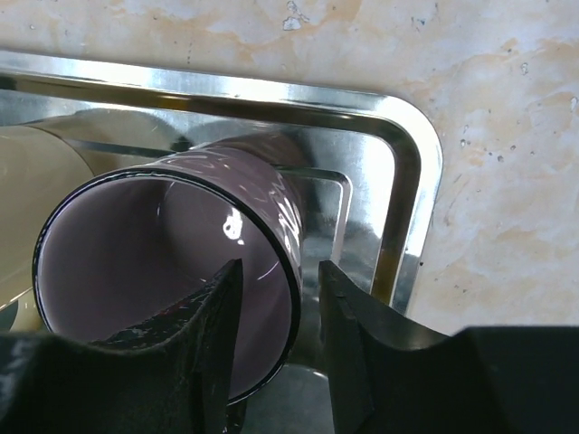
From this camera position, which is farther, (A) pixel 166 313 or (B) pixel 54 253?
(B) pixel 54 253

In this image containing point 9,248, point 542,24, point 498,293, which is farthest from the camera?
point 498,293

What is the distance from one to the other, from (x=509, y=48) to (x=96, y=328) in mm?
216

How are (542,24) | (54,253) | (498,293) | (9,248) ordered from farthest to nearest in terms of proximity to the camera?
1. (498,293)
2. (542,24)
3. (9,248)
4. (54,253)

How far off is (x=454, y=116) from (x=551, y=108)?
0.147 feet

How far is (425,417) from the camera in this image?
48mm

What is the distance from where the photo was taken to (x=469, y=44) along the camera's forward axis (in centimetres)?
16.1

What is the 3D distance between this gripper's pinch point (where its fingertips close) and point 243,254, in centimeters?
4.9

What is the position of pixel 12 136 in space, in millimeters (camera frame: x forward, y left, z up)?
(164, 129, 39)

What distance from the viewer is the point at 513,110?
6.64 inches

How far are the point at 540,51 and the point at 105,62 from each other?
0.20m

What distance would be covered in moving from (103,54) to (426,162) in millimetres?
167

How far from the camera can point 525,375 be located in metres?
0.03

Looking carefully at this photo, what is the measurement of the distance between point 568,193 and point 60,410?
0.22 meters

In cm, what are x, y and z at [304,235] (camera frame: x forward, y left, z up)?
(19.5, -0.8, -0.9)

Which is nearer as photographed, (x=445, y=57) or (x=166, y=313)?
(x=166, y=313)

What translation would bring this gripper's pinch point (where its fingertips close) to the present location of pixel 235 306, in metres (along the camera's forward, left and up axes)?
(-0.023, 0.015, -0.011)

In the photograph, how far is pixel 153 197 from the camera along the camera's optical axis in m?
0.17

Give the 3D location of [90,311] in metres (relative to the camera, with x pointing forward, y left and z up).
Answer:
(0.138, 0.078, -0.036)

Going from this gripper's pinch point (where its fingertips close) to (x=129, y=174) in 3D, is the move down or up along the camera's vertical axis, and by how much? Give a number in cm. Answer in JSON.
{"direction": "up", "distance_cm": 3.3}

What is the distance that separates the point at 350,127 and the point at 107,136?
0.416ft

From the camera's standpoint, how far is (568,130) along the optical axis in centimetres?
17.0

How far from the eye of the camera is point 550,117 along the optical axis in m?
0.17

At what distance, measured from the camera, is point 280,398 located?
0.597 ft

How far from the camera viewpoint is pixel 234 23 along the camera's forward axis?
0.542 ft

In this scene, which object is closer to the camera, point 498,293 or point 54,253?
point 54,253

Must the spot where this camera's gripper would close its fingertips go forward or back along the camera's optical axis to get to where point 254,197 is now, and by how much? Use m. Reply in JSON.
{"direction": "back", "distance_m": 0.035}
